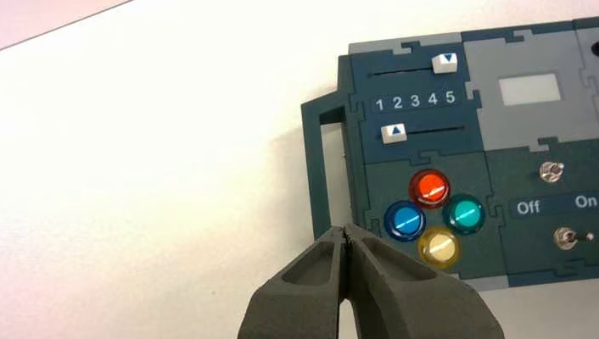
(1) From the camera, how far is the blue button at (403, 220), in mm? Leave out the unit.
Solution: 279
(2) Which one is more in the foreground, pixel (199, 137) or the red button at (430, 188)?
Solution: red button at (430, 188)
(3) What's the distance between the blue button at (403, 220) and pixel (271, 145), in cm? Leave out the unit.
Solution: 17.4
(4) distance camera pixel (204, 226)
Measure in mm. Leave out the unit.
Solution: 385
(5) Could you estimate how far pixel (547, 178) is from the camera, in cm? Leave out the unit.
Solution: 28.4
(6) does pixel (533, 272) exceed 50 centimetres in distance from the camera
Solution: no
